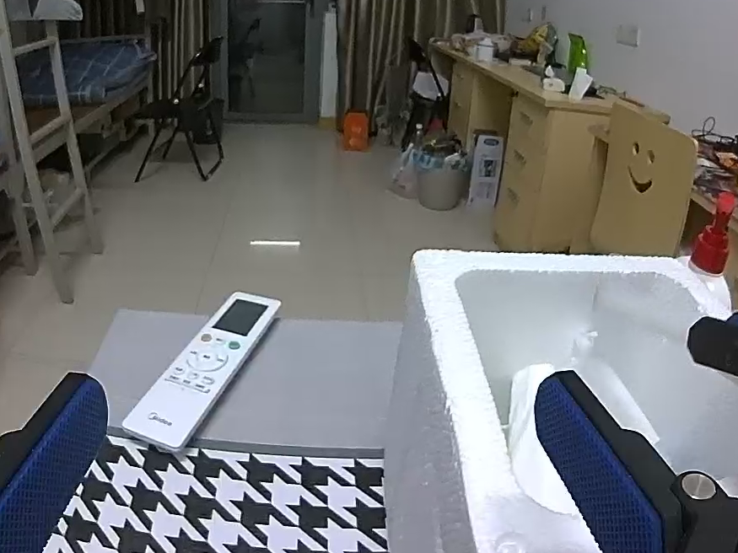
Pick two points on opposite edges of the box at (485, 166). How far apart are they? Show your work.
Actual size ~ 38.4 cm
Edges: (481, 208), (490, 133)
Size in the image = sqrt((490 - 481)**2 + (208 - 133)**2) = 76 px
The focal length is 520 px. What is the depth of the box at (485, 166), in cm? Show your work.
Depth = focal length * actual size / size in the image = 520 * 38.4 / 76 = 262.7 cm
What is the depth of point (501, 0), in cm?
331.0
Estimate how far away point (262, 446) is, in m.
0.333
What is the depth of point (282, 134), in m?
3.641
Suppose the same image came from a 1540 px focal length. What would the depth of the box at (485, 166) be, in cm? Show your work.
Depth = focal length * actual size / size in the image = 1540 * 38.4 / 76 = 778.1 cm
